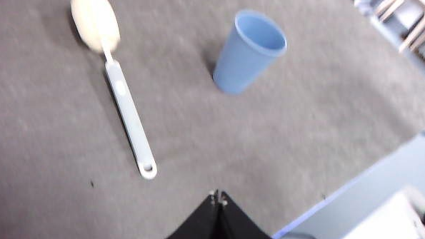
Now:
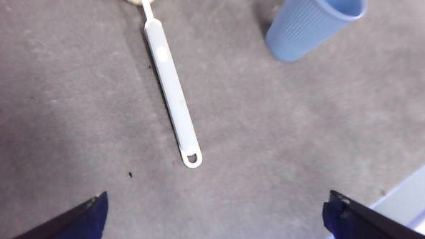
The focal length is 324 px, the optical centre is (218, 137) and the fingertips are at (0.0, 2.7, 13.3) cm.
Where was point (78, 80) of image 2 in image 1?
[47, 111]
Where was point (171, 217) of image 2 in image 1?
[129, 218]
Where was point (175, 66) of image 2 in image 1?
[132, 97]
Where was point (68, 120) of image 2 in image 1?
[37, 141]
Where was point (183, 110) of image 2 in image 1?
[140, 131]
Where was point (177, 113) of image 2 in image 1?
[134, 134]
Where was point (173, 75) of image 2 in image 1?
[130, 104]
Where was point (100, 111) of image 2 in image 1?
[65, 134]
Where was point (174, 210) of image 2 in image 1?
[132, 212]
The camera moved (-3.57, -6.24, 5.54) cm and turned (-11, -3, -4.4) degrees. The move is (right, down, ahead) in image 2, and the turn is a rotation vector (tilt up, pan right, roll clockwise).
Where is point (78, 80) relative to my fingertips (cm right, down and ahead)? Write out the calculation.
Same point in image 1: (47, 111)
Lens distortion: small
Without the rotation = (47, 111) rotated by (11, 3, 4.4) degrees = (67, 35)
Parallax in y = 35 - 80 = -45 px
Pixels from centre = 35 - 137 = -102 px
Depth = (focal length · move down - pixels from centre · move ahead) / parallax = (324 · (-6.24) - (-102) · 5.54) / (-45) = (-2021.76 - (-565.08)) / (-45) = -1456.68 / (-45) = 32.4 cm
Right of the camera = (x - centre x) · depth / focal length = (78 - 218) · 32.4 / 324 = -14.0 cm
Down from the camera = (y - centre y) · depth / focal length = (80 - 137) · 32.4 / 324 = -5.7 cm
Offset = (right, down, depth) - fingertips = (-14.0, -5.7, 32.4) - (0.0, 2.7, 13.3) = (-14.0, -8.4, 19.1) cm
Between the fingers? no
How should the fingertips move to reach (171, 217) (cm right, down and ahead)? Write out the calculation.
Same point in image 1: (129, 218)
Lens distortion: small
Without the rotation = (129, 218) rotated by (11, 3, 4.4) degrees = (146, 148)
Parallax in y = 148 - 217 = -69 px
Pixels from centre = 148 - 137 = 11 px
Depth = (focal length · move down - pixels from centre · move ahead) / parallax = (324 · (-6.24) - 11 · 5.54) / (-69) = (-2021.76 - 60.94) / (-69) = -2082.7 / (-69) = 30.2 cm
Right of the camera = (x - centre x) · depth / focal length = (171 - 218) · 30.2 / 324 = -4.4 cm
Down from the camera = (y - centre y) · depth / focal length = (217 - 137) · 30.2 / 324 = 7.5 cm
Offset = (right, down, depth) - fingertips = (-4.4, 7.5, 30.2) - (0.0, 2.7, 13.3) = (-4.4, 4.8, 16.9) cm
Between the fingers? no
